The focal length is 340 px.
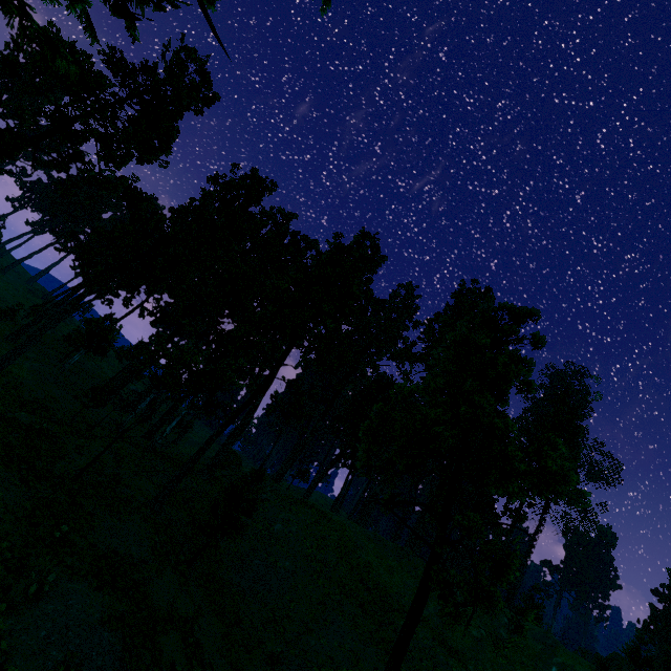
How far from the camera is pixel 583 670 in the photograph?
2991 centimetres

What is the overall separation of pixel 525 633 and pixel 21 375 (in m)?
38.1

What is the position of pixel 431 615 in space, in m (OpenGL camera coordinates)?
(8.50, -24.86, -29.73)

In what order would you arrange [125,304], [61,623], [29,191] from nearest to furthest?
[61,623] → [125,304] → [29,191]

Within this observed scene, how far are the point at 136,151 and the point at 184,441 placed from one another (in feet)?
162

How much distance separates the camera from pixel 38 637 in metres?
9.23

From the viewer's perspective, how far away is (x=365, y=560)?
32.0m

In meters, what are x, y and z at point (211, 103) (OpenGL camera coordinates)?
(-14.07, 26.30, -38.00)

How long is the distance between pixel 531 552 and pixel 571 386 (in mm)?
37321

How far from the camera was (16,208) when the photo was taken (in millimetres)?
74188

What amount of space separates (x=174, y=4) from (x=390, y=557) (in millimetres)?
51079

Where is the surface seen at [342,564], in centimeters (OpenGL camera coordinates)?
(58, -1953, -2861)

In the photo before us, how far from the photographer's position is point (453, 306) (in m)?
54.5

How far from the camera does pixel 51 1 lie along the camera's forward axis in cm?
1817

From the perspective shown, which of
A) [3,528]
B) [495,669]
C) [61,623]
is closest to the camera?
[61,623]

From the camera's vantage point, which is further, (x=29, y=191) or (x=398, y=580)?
(x=29, y=191)

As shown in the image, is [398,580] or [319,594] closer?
[319,594]

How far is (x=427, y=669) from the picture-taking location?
77.0 ft

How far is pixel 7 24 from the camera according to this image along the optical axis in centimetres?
1633

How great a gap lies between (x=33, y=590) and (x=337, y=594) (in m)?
21.6

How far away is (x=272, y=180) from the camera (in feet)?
122

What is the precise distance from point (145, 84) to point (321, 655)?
165ft

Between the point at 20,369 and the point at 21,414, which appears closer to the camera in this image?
the point at 21,414
